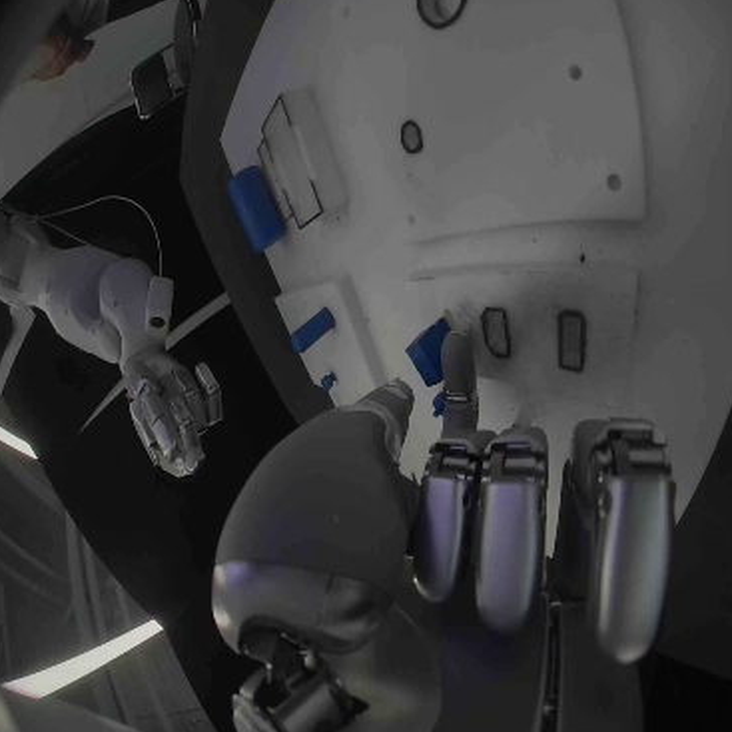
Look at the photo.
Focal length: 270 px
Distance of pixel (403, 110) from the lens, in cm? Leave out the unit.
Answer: 10.3
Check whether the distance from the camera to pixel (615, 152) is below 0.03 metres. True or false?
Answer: false
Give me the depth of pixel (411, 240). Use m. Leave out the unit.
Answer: 0.135
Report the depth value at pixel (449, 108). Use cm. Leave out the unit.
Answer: 8.8
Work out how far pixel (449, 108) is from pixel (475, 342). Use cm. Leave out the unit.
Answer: 8.9
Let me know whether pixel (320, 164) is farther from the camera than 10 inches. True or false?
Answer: false
